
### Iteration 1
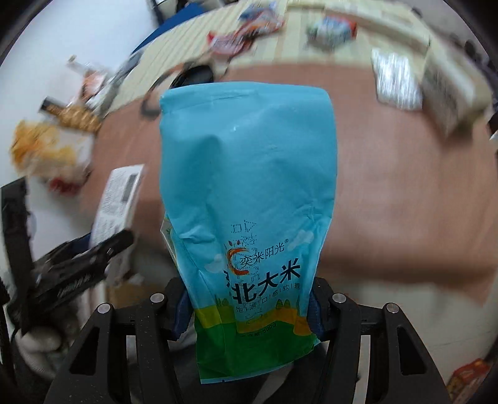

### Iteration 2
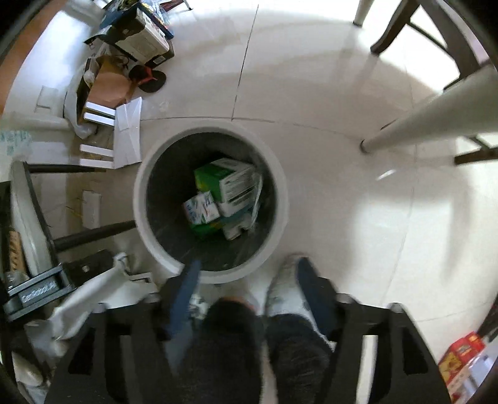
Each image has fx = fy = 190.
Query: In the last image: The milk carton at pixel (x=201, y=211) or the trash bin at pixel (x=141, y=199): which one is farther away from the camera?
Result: milk carton
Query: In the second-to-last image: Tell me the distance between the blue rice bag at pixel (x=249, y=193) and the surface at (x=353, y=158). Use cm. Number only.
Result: 14.8
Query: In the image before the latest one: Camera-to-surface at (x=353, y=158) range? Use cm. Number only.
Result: 16.4
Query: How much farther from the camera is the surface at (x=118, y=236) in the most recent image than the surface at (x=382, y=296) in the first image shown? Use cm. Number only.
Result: 50.0
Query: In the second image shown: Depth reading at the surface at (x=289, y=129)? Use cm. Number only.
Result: 49.8
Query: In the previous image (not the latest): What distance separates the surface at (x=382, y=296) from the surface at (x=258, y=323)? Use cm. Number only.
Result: 14.7
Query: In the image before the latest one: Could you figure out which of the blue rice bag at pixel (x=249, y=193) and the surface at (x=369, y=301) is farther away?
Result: surface at (x=369, y=301)
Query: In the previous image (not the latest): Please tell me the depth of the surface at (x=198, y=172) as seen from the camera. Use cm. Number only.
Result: 6.6
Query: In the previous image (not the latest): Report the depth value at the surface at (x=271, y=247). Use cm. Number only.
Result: 7.7
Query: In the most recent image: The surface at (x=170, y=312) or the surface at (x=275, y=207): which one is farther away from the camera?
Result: surface at (x=275, y=207)
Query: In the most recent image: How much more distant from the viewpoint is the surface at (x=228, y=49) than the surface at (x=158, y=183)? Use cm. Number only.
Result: 16.3
